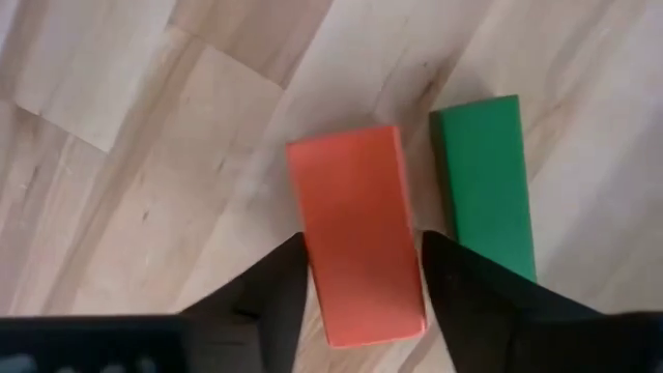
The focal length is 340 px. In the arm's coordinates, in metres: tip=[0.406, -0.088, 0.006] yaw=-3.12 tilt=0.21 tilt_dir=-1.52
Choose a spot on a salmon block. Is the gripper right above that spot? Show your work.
Salmon block: at (357, 244)
Going straight down, the gripper lands at: (368, 245)
Gap right in the image ~ -0.005 m
Gap up in the image ~ 0.006 m
Image right, in the arm's axes = (cos(yaw), sin(yaw)) = (cos(-3.12), sin(-3.12)) = (-1.000, -0.022)
Image up, in the arm's axes = (-sin(yaw), cos(yaw)) = (0.022, -1.000)
Move = gap right * image right + gap up * image up = -0.005 * (-1.000, -0.022) + 0.006 * (0.022, -1.000) = (0.005, -0.006) m
New position = tip + move = (0.406, -0.088) + (0.005, -0.006) = (0.411, -0.094) m
Length of the move = sqrt(0.005**2 + (-0.006)**2) = 0.008 m
Lined up (within 0.02 m)? 0.008 < 0.02, so yes
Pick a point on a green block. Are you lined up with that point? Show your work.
Green block: at (482, 180)
Going straight down, the gripper lands at: (368, 245)
Gap right in the image ~ 0.034 m
Gap up in the image ~ 0.021 m
Image right, in the arm's axes = (cos(yaw), sin(yaw)) = (cos(-3.12), sin(-3.12)) = (-1.000, -0.022)
Image up, in the arm's axes = (-sin(yaw), cos(yaw)) = (0.022, -1.000)
Move = gap right * image right + gap up * image up = 0.034 * (-1.000, -0.022) + 0.021 * (0.022, -1.000) = (-0.034, -0.022) m
New position = tip + move = (0.406, -0.088) + (-0.034, -0.022) = (0.372, -0.110) m
Length of the move = sqrt((-0.034)**2 + (-0.022)**2) = 0.040 m
Lined up (within 0.02 m)? 0.040 >= 0.02, so no
